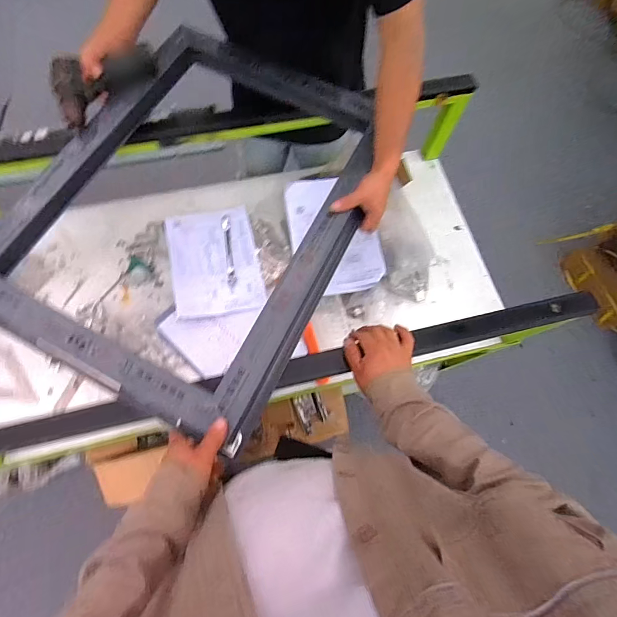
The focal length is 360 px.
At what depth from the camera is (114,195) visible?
1.180m

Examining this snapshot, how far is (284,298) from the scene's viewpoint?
591mm

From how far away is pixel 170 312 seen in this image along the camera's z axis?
0.832 meters

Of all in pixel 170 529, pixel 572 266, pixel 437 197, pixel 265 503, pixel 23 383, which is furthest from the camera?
pixel 572 266

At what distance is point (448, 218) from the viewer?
3.284 feet

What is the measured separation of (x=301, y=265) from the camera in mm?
615

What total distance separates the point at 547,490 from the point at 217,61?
93.3 centimetres

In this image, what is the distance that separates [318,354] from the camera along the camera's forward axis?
84.4 centimetres

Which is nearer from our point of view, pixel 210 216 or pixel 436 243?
pixel 210 216

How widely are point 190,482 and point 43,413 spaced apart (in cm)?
56.1

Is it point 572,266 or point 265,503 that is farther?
point 572,266

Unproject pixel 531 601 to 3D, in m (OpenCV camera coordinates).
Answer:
(0.130, 0.169, 0.222)

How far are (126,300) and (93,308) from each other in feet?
0.247

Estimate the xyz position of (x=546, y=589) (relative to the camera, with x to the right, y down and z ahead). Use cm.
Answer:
(13.7, 16.2, 22.1)

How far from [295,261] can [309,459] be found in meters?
0.315

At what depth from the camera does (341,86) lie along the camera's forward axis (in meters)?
0.709

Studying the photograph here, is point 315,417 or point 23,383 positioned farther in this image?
point 315,417

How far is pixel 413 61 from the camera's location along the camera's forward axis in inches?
22.33

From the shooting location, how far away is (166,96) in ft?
2.531

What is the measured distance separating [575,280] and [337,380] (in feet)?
4.613

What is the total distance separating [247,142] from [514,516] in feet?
3.369

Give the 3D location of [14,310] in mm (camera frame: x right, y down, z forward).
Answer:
(-469, 2, 570)

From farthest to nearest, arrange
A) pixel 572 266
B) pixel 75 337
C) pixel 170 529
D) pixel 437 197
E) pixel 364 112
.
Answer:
1. pixel 572 266
2. pixel 437 197
3. pixel 364 112
4. pixel 75 337
5. pixel 170 529
